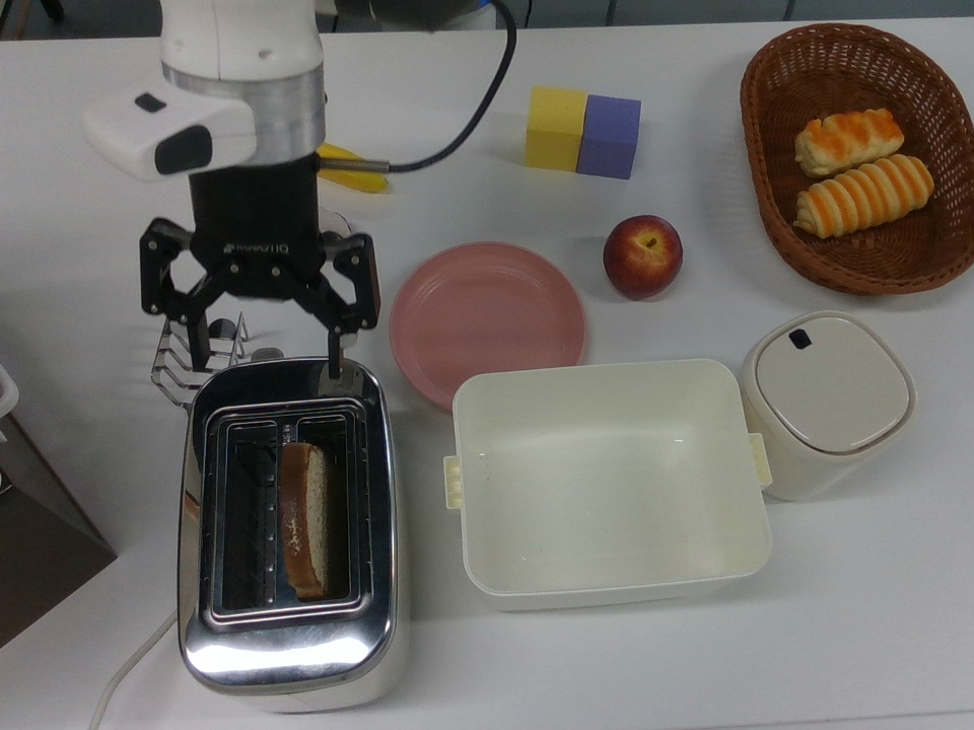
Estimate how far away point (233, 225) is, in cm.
53.0
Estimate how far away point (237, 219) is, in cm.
52.8
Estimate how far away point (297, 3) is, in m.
0.470
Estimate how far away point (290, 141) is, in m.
0.505
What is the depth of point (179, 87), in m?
0.484
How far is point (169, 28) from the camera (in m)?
0.473
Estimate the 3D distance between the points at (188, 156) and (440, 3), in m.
0.173
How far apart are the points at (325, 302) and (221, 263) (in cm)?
6.9
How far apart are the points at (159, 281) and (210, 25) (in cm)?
18.5
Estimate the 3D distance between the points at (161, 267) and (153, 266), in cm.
0.5
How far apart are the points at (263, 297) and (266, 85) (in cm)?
15.5
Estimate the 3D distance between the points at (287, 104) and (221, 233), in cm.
9.1
